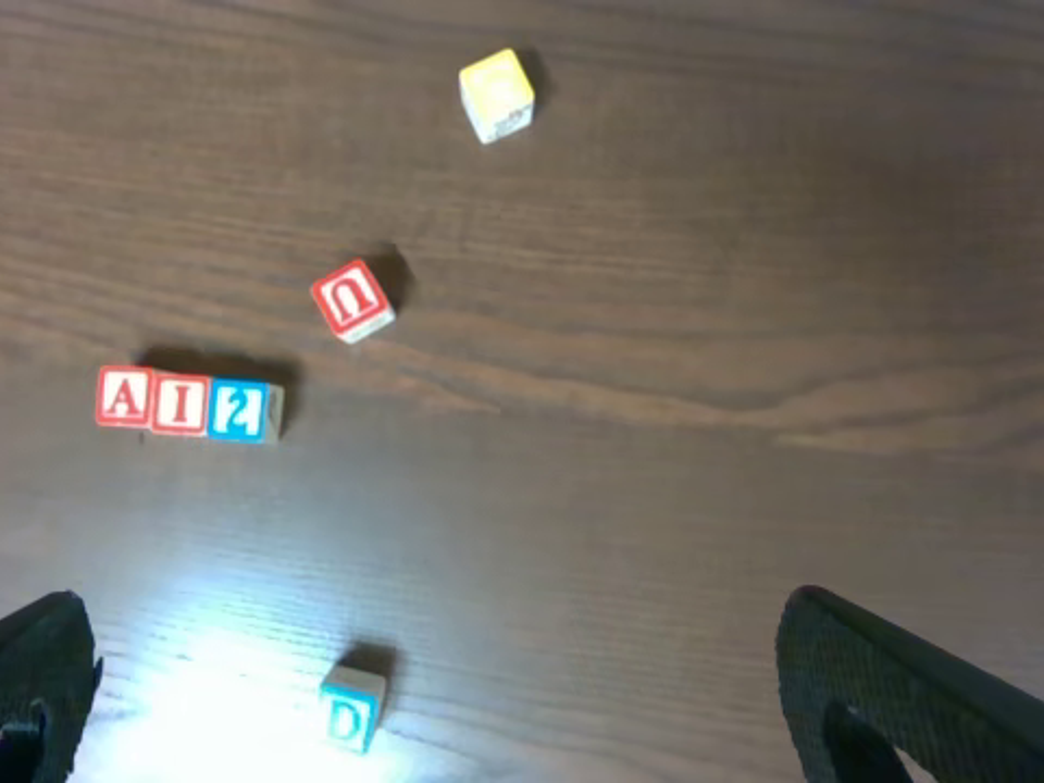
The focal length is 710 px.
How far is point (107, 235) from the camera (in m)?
0.402
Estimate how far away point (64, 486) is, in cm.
39.4
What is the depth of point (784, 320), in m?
0.361
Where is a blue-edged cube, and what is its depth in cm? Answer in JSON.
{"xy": [351, 688], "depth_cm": 34.3}
